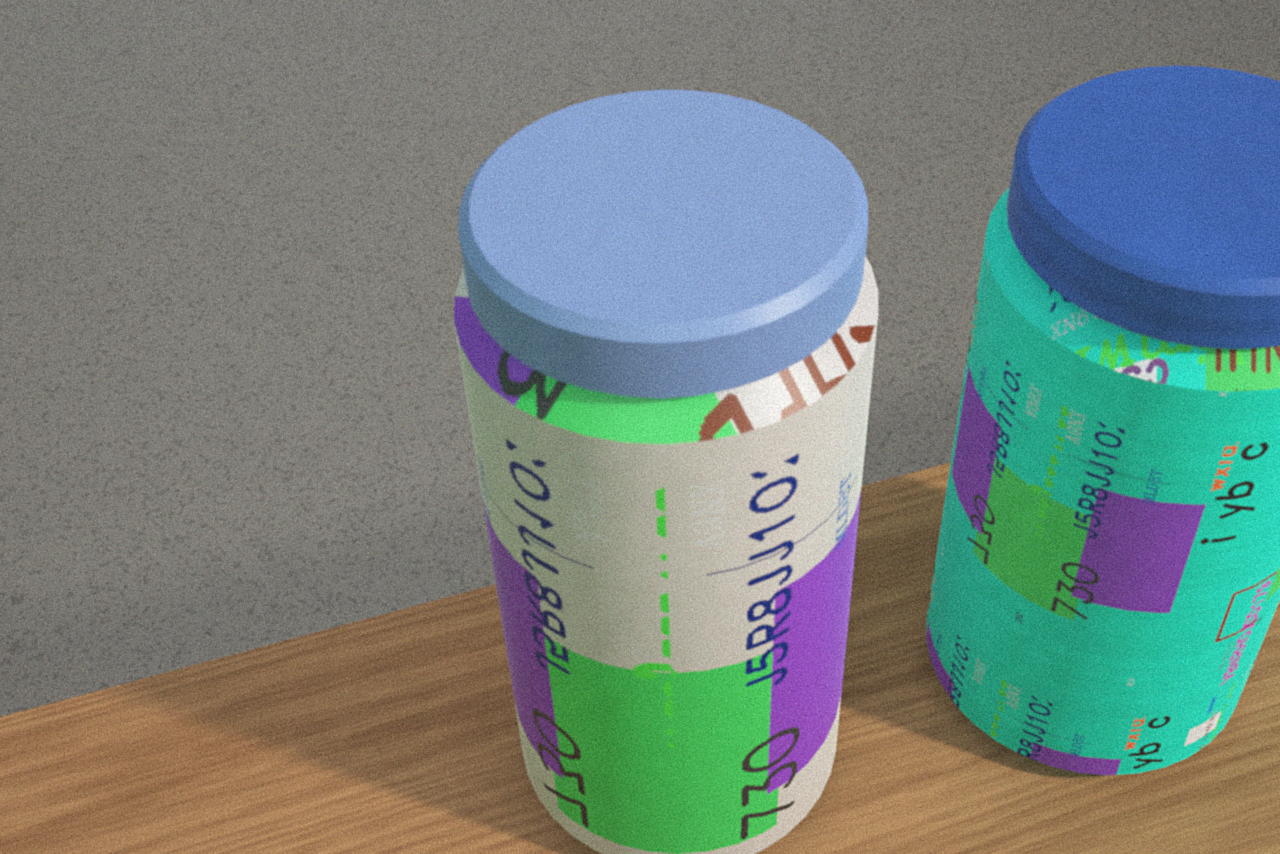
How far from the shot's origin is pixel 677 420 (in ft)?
0.77

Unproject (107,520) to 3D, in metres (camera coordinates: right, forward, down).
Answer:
(-0.568, 1.647, 0.100)

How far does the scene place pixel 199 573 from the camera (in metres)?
1.59

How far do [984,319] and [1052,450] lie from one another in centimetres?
2.7

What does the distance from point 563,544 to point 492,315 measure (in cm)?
4.3

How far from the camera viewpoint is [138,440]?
173.1 cm

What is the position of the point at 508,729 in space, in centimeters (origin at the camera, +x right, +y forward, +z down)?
(-3.0, 35.8, 7.0)

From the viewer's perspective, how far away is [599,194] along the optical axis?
0.807ft

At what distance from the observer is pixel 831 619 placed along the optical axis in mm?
290

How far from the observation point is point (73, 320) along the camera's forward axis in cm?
188.3

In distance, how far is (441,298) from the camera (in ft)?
6.20

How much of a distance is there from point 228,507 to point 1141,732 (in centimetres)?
143.6

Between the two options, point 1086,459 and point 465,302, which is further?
point 1086,459

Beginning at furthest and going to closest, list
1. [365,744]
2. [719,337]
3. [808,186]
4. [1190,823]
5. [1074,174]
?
[365,744] → [1190,823] → [1074,174] → [808,186] → [719,337]

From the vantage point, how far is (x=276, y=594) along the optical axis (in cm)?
156.6

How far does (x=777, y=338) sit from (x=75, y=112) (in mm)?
2193

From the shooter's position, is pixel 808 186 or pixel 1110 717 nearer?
pixel 808 186

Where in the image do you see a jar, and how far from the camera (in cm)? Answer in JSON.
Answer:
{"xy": [1119, 427], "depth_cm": 26.7}
